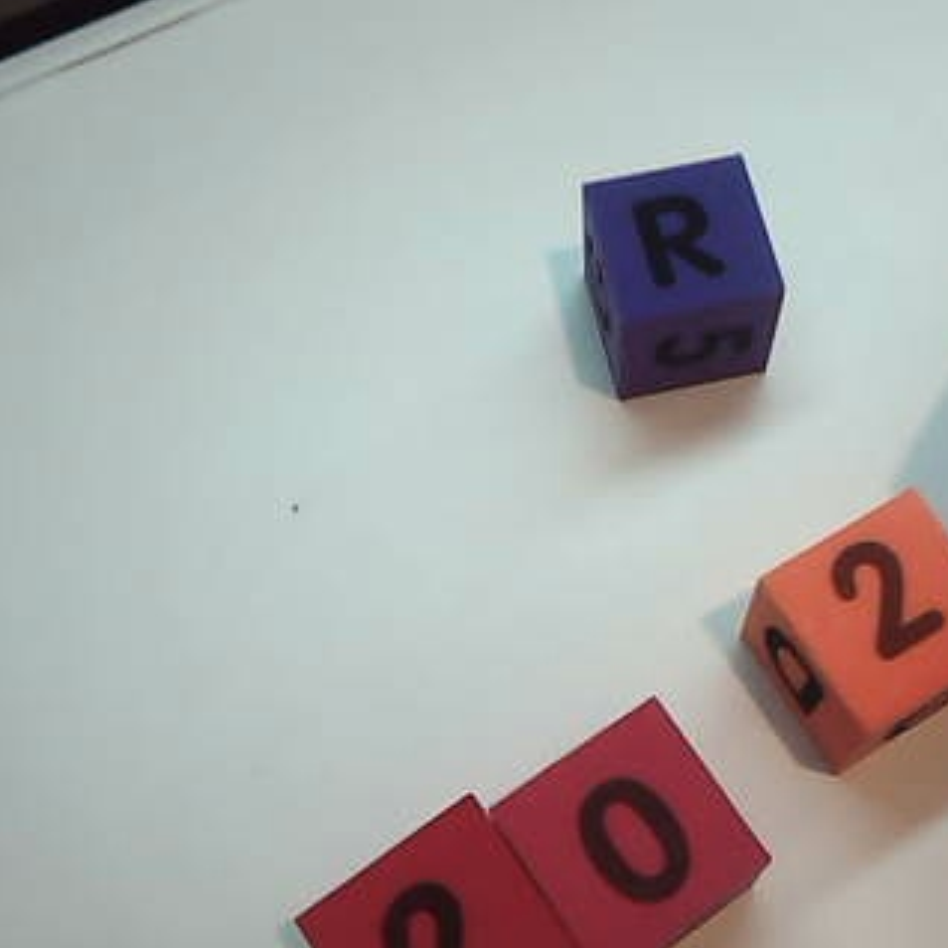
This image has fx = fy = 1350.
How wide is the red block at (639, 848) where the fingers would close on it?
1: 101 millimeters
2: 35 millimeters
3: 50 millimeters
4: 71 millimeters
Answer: 3
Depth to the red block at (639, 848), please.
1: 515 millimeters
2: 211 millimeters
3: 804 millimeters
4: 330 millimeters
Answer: 4
